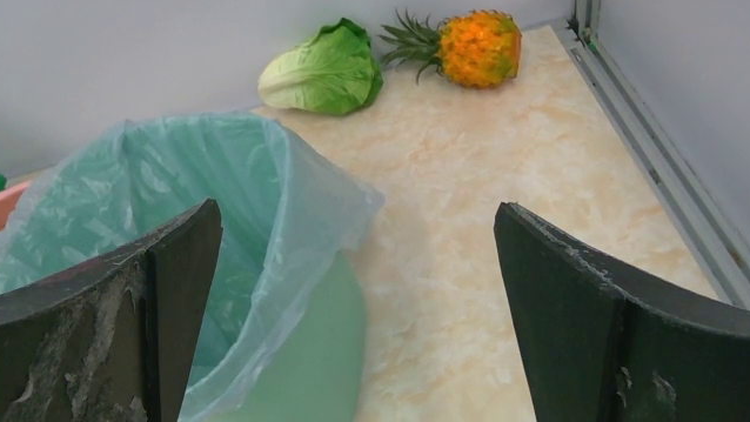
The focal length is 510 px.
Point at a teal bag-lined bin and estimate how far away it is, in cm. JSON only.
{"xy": [281, 299], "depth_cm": 29.0}
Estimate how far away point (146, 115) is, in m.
0.809
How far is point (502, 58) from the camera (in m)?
0.641
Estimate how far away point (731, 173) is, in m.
0.535
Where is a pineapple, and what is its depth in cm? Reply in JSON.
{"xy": [471, 48], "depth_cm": 64.1}
